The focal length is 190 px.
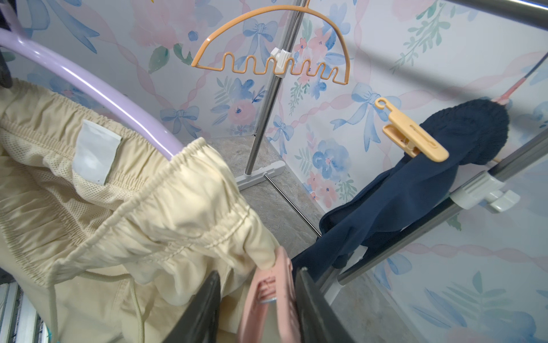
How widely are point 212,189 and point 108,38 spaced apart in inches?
25.22

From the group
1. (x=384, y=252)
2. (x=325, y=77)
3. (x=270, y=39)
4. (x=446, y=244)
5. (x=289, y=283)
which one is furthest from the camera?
(x=270, y=39)

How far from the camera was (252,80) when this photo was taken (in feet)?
2.638

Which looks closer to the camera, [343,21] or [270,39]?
[343,21]

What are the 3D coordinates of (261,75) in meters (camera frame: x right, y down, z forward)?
(-0.002, -0.376, 0.809)

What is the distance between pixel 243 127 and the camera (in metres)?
0.950

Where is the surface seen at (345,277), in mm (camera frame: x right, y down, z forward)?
(202, 239, 465)

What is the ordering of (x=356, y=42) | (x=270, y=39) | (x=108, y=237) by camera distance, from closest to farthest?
(x=108, y=237) → (x=356, y=42) → (x=270, y=39)

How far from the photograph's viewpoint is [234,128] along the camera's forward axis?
0.924m

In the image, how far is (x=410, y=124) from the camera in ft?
0.598

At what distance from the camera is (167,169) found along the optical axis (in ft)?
0.291

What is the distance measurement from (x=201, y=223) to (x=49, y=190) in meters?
0.192

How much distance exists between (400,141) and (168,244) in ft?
0.727

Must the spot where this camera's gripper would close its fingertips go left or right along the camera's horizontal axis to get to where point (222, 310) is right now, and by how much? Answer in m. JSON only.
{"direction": "left", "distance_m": 0.024}

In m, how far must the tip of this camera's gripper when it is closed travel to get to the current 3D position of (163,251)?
0.061

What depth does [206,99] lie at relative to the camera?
751 millimetres

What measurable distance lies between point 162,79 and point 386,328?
93.4 cm

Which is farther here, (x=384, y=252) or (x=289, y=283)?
(x=384, y=252)

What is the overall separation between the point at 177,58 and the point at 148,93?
146 millimetres

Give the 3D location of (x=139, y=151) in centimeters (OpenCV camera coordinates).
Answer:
(-9.9, -1.5, 15.7)

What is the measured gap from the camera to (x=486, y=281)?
421 mm

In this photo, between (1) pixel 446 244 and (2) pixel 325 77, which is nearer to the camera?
(1) pixel 446 244

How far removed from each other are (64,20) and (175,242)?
0.636 metres

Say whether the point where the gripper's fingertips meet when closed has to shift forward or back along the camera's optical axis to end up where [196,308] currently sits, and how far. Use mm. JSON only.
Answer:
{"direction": "back", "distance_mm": 29}

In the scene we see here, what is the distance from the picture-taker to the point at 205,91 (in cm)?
73.0

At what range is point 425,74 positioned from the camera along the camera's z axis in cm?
45.6

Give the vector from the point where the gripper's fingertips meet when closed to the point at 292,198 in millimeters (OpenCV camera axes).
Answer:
(114, 43, 622)
